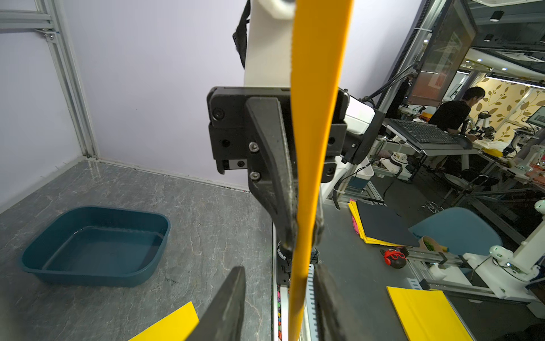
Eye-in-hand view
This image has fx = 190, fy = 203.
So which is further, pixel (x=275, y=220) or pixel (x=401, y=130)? Pixel (x=401, y=130).
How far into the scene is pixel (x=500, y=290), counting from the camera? 63.6 cm.
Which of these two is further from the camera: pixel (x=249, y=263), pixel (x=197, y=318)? Pixel (x=249, y=263).
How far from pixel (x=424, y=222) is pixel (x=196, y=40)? 163.8 cm.
